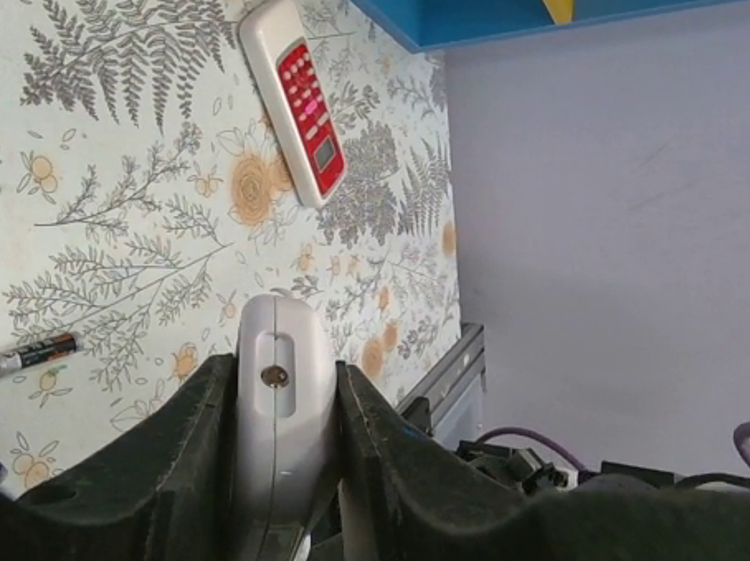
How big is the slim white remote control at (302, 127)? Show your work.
True size ≈ 13.3 cm
Endpoints: (262, 5), (327, 200)
Size in the image = √((327 - 262)² + (200 - 5)²) = 206 px
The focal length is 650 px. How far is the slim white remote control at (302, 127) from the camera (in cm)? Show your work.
Depth = focal length · true size / size in the image = 650 · 13.3 / 206 = 42.0 cm
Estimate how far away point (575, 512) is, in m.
0.033
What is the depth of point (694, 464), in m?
0.719
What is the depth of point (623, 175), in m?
0.669
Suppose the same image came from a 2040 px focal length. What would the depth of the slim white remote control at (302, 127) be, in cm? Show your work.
Depth = focal length · true size / size in the image = 2040 · 13.3 / 206 = 131.7 cm
